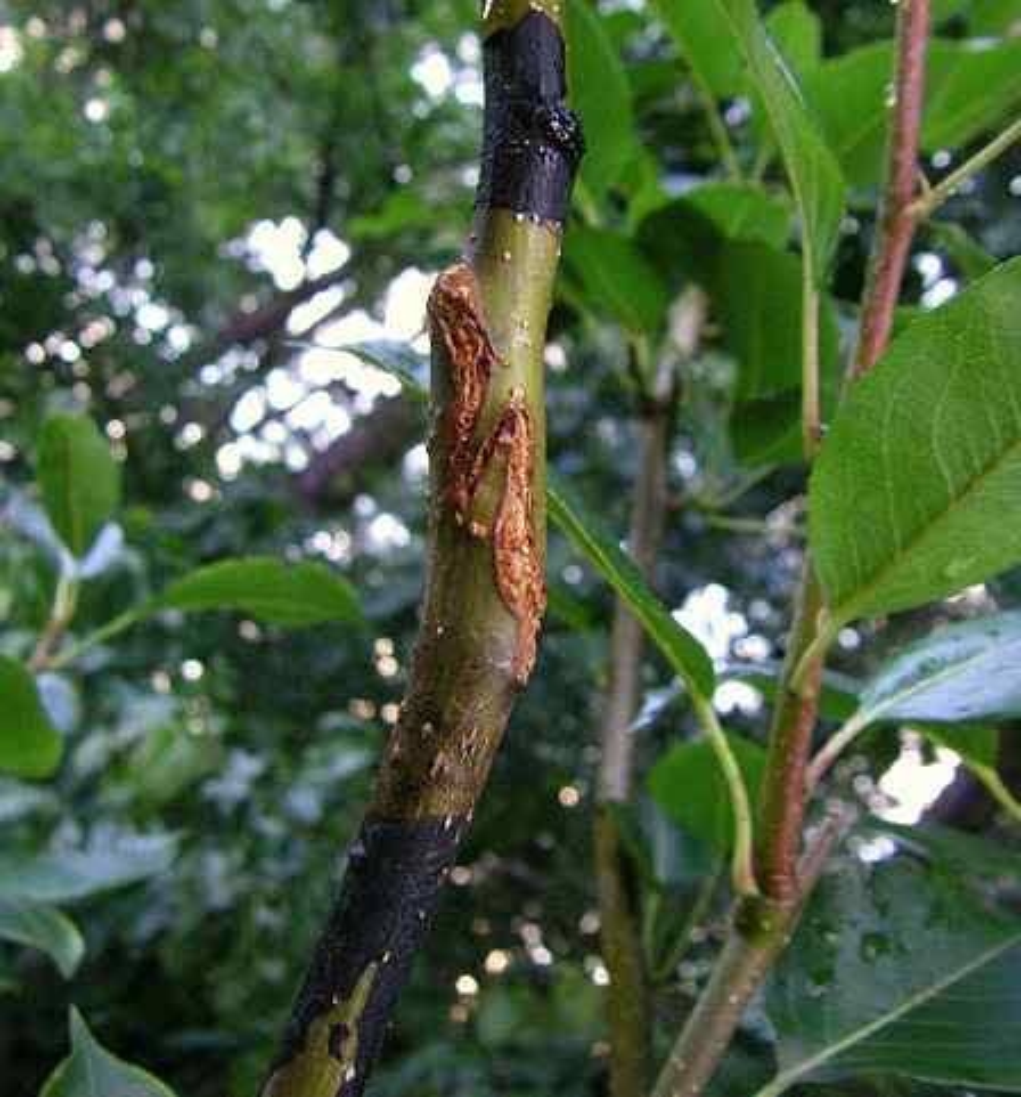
The true length of the green stem at 734,799, not its pixel size, is 35 mm.
In reality, the green stem at 734,799 is 3 mm wide.
The estimated depth of the green leaf at 634,594 from the camera is 365 mm.
The range from the camera to the green stem at 734,799 is 379 mm.
